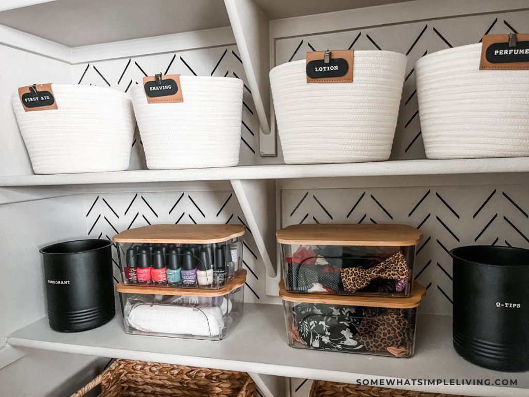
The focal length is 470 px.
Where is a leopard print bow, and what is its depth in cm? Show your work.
Location: (376, 271)
Edges: (342, 281), (406, 264)
Span in pixels = sqrt((406 - 342)^2 + (281 - 264)^2) = 66 px
Real span ≈ 11.7 cm
Depth = focal length * real span / span in pixels = 470 * 11.7 / 66 = 83.3 cm
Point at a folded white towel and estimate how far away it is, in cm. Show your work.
Location: (176, 320)
Edges: (128, 316), (223, 323)
Span in pixels = sqrt((223 - 128)^2 + (323 - 316)^2) = 95 px
Real span ≈ 18.8 cm
Depth = focal length * real span / span in pixels = 470 * 18.8 / 95 = 93.0 cm
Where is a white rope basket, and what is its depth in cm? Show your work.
Location: (339, 110)
Edges: (278, 129), (401, 92)
Span in pixels = sqrt((401 - 278)^2 + (129 - 92)^2) = 128 px
Real span ≈ 21.5 cm
Depth = focal length * real span / span in pixels = 470 * 21.5 / 128 = 78.9 cm
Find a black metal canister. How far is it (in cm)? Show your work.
Location: (79, 284)
Edges: (78, 331), (79, 240)
Span in pixels = sqrt((79 - 78)^2 + (331 - 240)^2) = 91 px
Real span ≈ 19.0 cm
Depth = focal length * real span / span in pixels = 470 * 19.0 / 91 = 98.1 cm
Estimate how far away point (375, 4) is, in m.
0.935
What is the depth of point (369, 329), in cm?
83.3
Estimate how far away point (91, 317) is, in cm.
98.7
